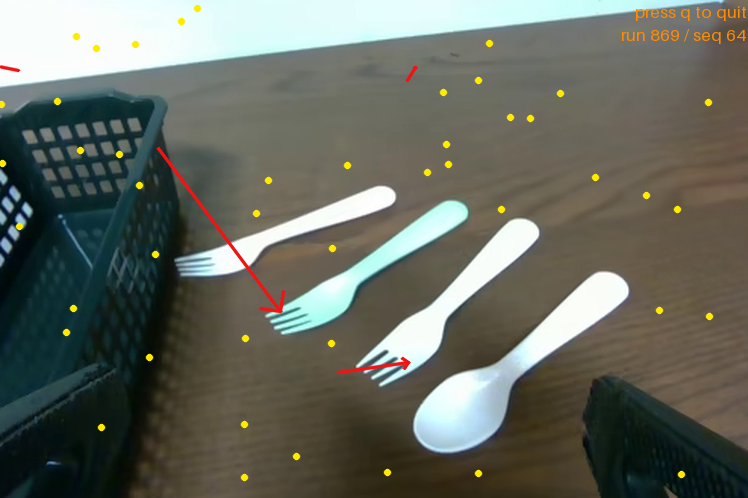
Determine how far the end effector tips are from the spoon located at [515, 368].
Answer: Looks like 18.4cm.
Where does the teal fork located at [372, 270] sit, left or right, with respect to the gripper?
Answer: right
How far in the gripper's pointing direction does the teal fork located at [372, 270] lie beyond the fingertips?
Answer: Still 20.1cm.
